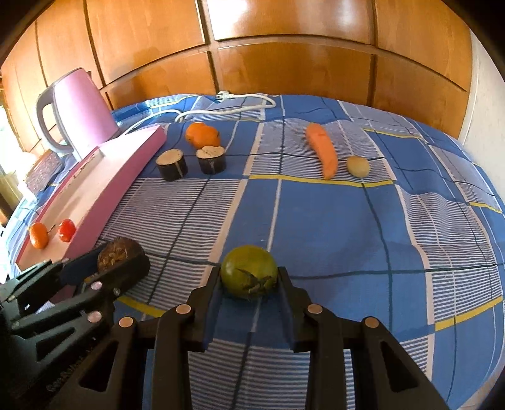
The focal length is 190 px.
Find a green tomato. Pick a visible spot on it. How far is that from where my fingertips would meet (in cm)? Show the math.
Where the fingertips would meet: at (249, 273), depth ≈ 12.9 cm
Green tomato: at (249, 268), depth ≈ 10.1 cm
Ahead = object depth − fingertip depth = 10.1 − 12.9 = -2.8 cm
Right of the fingertips ≈ 0.0 cm
Down from the fingertips ≈ -1.1 cm
Total distance = √(ahead² + right² + down²) = √((-2.8)² + 0.0² + (-1.1)²) = 3.0 cm
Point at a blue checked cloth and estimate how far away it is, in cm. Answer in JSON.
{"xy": [402, 245], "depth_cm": 12.4}
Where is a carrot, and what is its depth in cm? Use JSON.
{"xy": [318, 138], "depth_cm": 21.2}
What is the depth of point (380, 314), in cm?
9.4
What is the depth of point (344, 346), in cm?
6.1
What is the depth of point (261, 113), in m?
0.308
